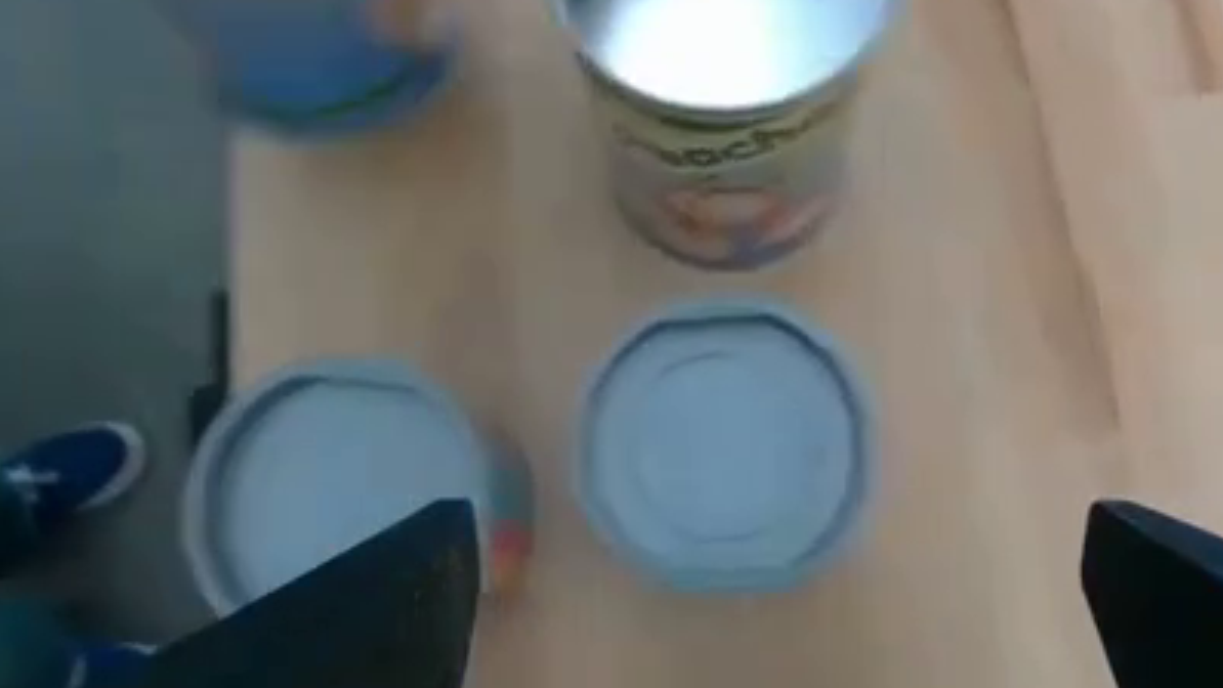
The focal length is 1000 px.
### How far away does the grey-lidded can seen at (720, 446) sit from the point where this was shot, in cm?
Roughly 21.1 cm.

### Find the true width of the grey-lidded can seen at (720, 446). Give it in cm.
Just about 6.1 cm.

